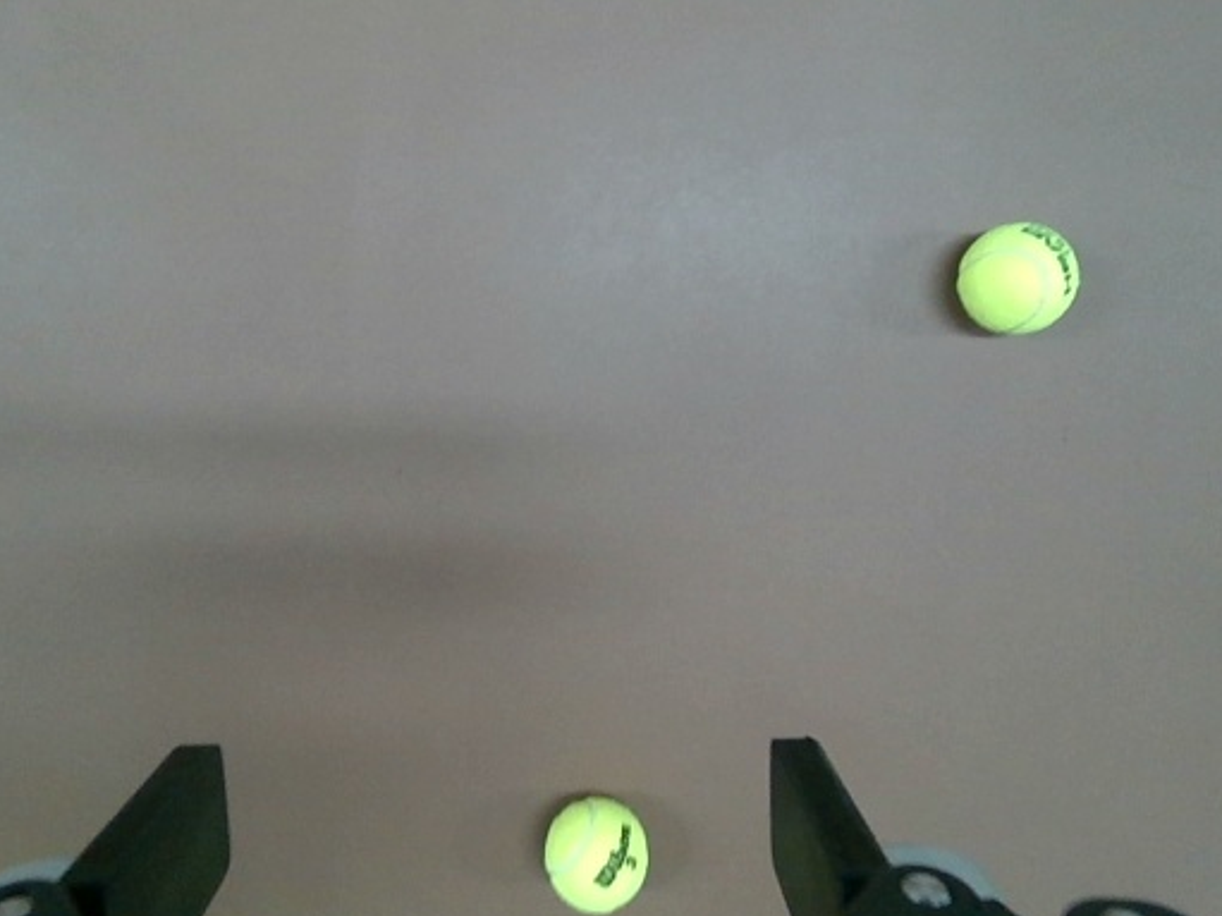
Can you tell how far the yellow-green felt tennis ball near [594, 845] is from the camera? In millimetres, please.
Looks like 586 millimetres.
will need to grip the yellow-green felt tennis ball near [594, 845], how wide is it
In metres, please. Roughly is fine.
0.06 metres wide.
